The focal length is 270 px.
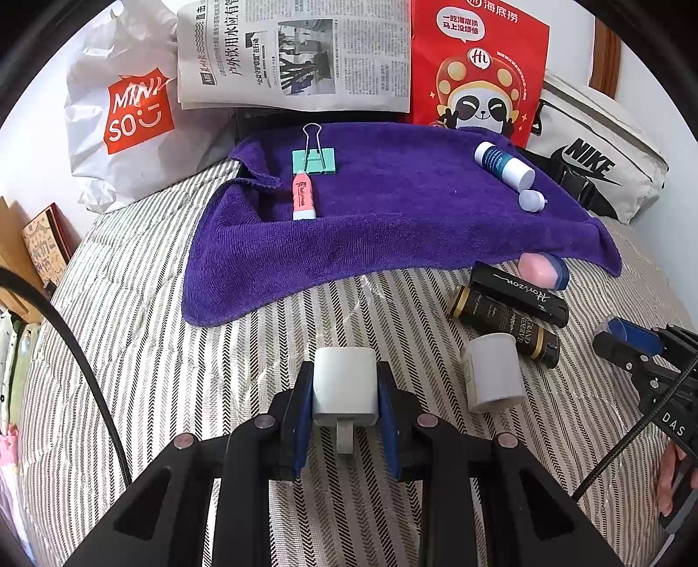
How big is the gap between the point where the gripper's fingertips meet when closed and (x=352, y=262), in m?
0.064

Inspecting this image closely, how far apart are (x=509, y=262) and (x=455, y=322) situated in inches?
3.13

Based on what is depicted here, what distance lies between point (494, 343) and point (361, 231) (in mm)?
90

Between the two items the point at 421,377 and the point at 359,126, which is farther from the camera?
the point at 359,126

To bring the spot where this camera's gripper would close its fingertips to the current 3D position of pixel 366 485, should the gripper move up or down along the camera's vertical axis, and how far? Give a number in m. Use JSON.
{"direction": "down", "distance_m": 0.043}

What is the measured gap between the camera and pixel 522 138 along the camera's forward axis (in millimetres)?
298

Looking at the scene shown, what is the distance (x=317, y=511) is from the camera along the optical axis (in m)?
0.086

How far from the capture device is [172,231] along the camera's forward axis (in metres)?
0.201

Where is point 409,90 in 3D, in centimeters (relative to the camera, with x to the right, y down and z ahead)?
(8.0, -25.7, 24.1)

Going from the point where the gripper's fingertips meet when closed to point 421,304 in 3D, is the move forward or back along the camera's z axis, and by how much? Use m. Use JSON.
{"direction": "forward", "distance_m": 0.021}

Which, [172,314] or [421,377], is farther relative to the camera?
[172,314]

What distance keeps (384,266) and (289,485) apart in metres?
0.131

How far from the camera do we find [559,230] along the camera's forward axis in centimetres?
15.7

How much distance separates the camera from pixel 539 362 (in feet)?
0.413

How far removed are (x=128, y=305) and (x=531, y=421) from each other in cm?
27.0

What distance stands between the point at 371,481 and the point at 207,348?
0.108 meters

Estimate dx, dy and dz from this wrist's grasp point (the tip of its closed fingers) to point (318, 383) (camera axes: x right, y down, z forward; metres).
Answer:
(-0.009, -0.003, -0.030)

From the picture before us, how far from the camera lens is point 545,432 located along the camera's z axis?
0.327 feet

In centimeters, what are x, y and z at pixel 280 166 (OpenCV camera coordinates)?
(-6.4, -13.9, 24.5)

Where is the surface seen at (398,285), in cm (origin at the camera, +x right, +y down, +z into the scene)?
(3.3, -1.1, 15.9)

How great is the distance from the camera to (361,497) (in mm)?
91

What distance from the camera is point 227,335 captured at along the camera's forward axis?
0.457 ft

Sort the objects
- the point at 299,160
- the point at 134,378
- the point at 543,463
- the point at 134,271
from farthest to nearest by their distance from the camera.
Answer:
1. the point at 299,160
2. the point at 134,271
3. the point at 134,378
4. the point at 543,463

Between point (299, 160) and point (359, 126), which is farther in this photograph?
point (359, 126)

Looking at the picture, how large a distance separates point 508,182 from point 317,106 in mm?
230

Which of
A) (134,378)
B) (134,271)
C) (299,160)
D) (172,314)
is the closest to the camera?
(134,378)

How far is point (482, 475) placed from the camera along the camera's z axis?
6.2 centimetres
